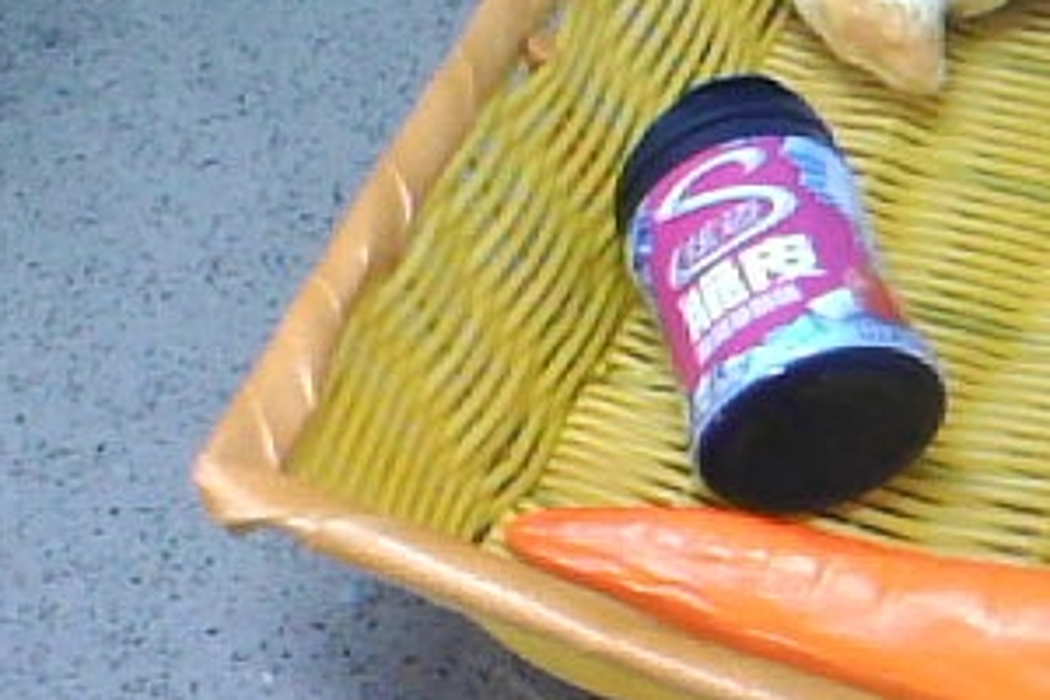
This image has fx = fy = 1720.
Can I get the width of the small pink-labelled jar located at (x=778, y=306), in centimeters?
4.1 cm
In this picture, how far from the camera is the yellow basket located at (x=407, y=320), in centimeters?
32.3 cm
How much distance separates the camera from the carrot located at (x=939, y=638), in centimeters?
29.3 cm
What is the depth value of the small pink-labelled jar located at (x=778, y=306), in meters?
0.321 m
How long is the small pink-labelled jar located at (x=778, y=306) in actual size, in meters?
0.087 m
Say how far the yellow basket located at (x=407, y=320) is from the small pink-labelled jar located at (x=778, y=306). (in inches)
2.7 in
